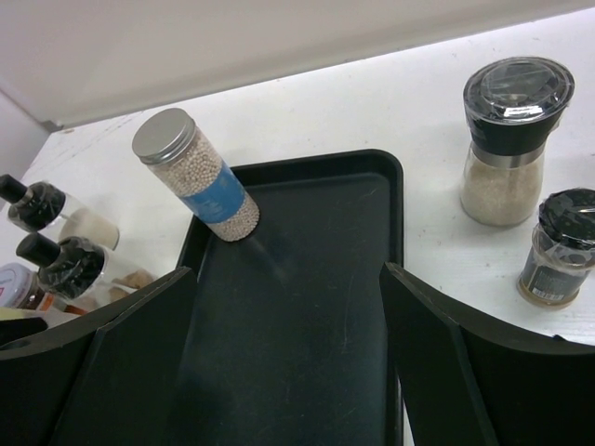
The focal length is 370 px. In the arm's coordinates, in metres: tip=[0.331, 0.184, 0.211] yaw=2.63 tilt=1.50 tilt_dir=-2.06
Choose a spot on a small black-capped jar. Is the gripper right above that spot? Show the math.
Small black-capped jar: pixel (561, 260)
Spot straight below the gripper: (377, 379)
Gap right in the picture ≈ 0.132 m
Gap up in the picture ≈ 0.037 m
Picture right, in the arm's axes = (cos(yaw), sin(yaw)) = (cos(2.63), sin(2.63)) = (-0.872, 0.490)
Picture up, in the arm's axes = (-sin(yaw), cos(yaw)) = (-0.490, -0.872)
Move = gap right × picture right + gap up × picture up = 0.132 × (-0.872, 0.490) + 0.037 × (-0.490, -0.872) = (-0.133, 0.032) m
New position = tip + move = (0.331, 0.184) + (-0.133, 0.032) = (0.198, 0.216) m
Distance to move = √((-0.133)² + 0.032²) = 0.137 m
Lined up (within 0.02 m)? 0.137 ≥ 0.02, so no
